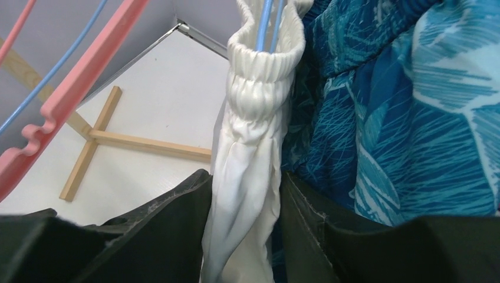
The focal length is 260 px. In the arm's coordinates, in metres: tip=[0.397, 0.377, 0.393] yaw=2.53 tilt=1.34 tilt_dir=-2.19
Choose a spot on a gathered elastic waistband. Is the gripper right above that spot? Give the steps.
Gathered elastic waistband: pixel (260, 77)
Going straight down, the gripper lands at: (243, 171)
Offset right in the image ≈ 0.003 m
Offset up in the image ≈ 0.015 m
Image right, in the arm's axes = (cos(yaw), sin(yaw)) = (cos(2.53), sin(2.53)) = (-0.819, 0.574)
Image up, in the arm's axes = (-sin(yaw), cos(yaw)) = (-0.574, -0.819)
Move = offset right × image right + offset up × image up = 0.003 × (-0.819, 0.574) + 0.015 × (-0.574, -0.819) = (-0.011, -0.011) m
Target = tip + move = (0.397, 0.377) + (-0.011, -0.011) = (0.386, 0.366) m
Distance to move = √((-0.011)² + (-0.011)²) = 0.016 m
Lined up (within 0.02 m)? 0.016 < 0.02, so yes
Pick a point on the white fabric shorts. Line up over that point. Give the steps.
White fabric shorts: pixel (248, 152)
Going straight down, the gripper lands at: (243, 171)
Offset right in the image ≈ 0.000 m
Offset up in the image ≈ -0.009 m, after correcting for the viewing angle (in raw pixels, the point is above the landing spot)
Image right, in the arm's axes = (cos(yaw), sin(yaw)) = (cos(2.53), sin(2.53)) = (-0.819, 0.574)
Image up, in the arm's axes = (-sin(yaw), cos(yaw)) = (-0.574, -0.819)
Move = offset right × image right + offset up × image up = 0.000 × (-0.819, 0.574) + (-0.009) × (-0.574, -0.819) = (0.005, 0.007) m
Target = tip + move = (0.397, 0.377) + (0.005, 0.007) = (0.402, 0.384) m
Distance to move = √(0.005² + 0.007²) = 0.009 m
Lined up to begin with (within 0.02 m)? 0.009 < 0.02, so yes
